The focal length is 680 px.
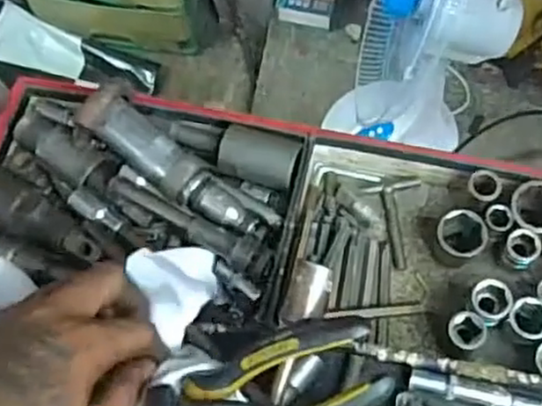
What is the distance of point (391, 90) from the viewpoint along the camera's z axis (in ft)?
4.09

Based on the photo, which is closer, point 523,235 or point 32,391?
point 32,391

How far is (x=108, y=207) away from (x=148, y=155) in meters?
0.05

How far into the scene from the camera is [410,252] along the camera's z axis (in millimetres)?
470

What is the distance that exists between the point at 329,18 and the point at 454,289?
118.2 centimetres

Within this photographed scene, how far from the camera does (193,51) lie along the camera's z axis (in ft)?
5.48

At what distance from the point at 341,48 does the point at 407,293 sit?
1141 millimetres

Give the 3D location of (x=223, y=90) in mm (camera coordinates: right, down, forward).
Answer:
(-109, -258, 1596)

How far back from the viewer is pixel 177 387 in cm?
37.0

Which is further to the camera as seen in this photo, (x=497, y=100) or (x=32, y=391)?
(x=497, y=100)

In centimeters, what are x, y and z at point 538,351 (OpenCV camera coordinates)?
(17.1, 9.5, 42.2)

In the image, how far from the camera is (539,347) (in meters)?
0.42

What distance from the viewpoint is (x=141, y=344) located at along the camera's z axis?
360mm

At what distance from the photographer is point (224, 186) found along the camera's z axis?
46.3 centimetres

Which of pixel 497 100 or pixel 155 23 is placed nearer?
pixel 497 100

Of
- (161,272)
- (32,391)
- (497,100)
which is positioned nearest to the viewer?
(32,391)

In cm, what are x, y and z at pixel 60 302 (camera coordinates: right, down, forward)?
(-10.6, 5.1, 35.1)

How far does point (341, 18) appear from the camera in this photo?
1.55 m

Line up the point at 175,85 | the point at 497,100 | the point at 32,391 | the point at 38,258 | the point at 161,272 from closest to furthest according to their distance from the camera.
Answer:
1. the point at 32,391
2. the point at 161,272
3. the point at 38,258
4. the point at 497,100
5. the point at 175,85

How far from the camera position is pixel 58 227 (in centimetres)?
45.9

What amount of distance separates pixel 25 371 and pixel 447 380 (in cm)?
25.1

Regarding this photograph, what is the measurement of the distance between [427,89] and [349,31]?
33.8 centimetres

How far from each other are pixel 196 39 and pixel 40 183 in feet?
3.99
